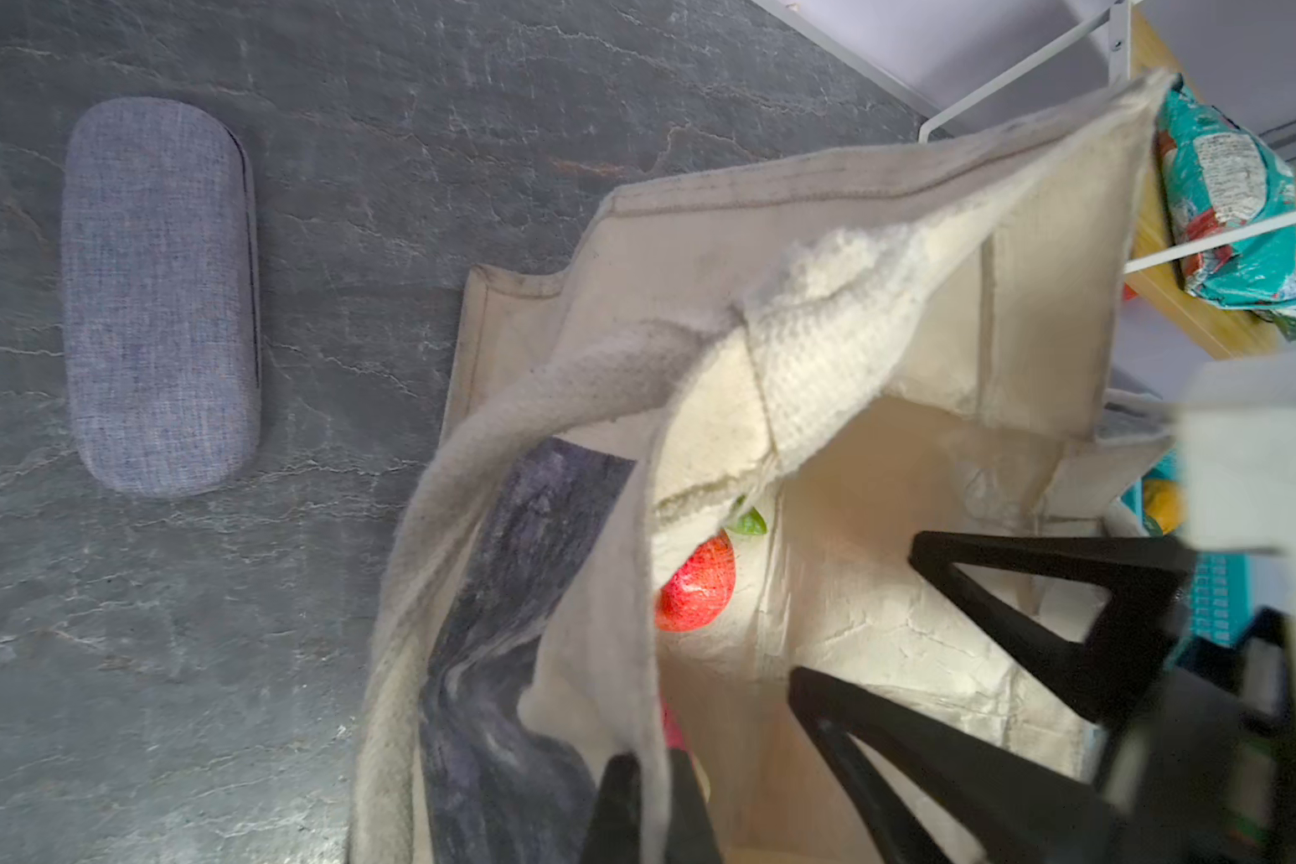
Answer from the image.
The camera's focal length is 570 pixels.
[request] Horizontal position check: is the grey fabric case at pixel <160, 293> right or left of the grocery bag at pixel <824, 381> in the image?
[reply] left
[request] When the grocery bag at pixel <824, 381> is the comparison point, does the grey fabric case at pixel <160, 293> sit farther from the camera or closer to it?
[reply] farther
